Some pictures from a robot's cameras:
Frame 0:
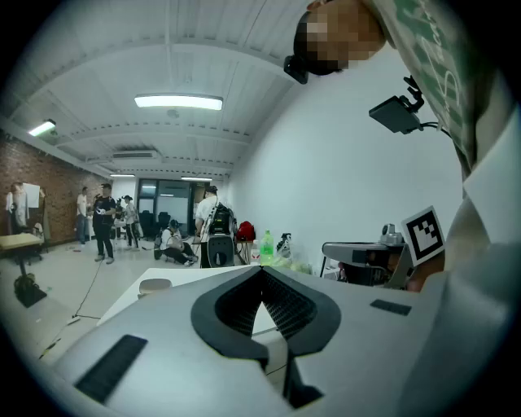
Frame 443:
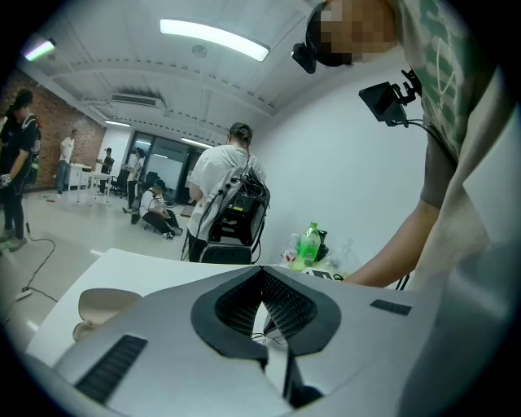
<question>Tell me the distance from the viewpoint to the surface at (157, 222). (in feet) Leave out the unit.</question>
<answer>6.0</answer>
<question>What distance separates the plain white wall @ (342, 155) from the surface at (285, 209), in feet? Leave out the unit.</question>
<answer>2.5</answer>
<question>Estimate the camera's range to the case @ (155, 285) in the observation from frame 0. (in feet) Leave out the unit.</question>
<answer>1.5</answer>
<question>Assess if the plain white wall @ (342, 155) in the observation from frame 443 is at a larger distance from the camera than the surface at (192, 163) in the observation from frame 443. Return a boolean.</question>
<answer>False</answer>
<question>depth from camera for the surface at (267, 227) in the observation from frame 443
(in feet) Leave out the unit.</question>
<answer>5.0</answer>
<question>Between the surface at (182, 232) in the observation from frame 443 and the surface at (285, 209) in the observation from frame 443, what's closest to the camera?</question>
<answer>surface at (285, 209) in the observation from frame 443</answer>
